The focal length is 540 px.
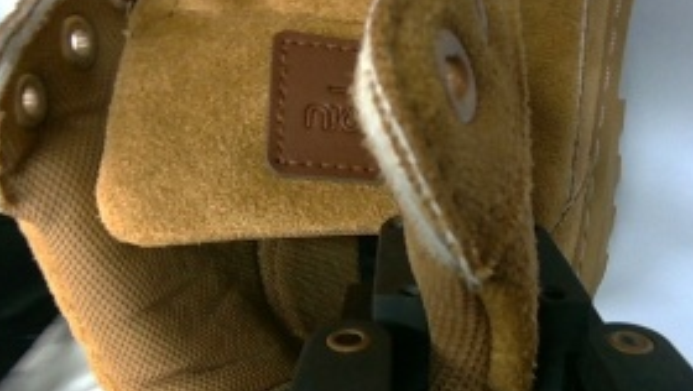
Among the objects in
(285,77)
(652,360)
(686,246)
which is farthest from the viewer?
(686,246)

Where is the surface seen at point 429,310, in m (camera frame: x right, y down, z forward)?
(0.012, 0.016, 0.075)

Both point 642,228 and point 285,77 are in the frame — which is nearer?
point 285,77

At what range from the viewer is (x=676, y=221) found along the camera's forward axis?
185 mm

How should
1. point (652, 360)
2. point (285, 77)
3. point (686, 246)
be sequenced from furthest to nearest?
point (686, 246) > point (285, 77) > point (652, 360)

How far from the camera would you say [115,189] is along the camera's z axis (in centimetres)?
9.9

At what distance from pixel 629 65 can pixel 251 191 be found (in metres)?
0.14

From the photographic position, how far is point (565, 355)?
0.07m

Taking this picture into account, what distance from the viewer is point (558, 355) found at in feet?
0.24

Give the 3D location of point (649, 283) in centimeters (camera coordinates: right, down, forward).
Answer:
(11.9, 3.4, 19.7)

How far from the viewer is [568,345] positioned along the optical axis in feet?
0.24

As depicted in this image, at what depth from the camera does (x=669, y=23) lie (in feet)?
0.55

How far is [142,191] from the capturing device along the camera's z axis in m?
0.10

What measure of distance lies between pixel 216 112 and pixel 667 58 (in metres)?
0.14

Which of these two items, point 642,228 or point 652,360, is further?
point 642,228

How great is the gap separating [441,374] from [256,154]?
0.06m

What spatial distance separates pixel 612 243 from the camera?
0.20 metres

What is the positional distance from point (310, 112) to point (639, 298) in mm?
163

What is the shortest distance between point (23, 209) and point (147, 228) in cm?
2.1

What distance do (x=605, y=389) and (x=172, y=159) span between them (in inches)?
3.66

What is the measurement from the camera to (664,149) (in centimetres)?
17.9

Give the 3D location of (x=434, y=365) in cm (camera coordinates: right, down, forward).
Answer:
(1.3, 2.5, 7.6)
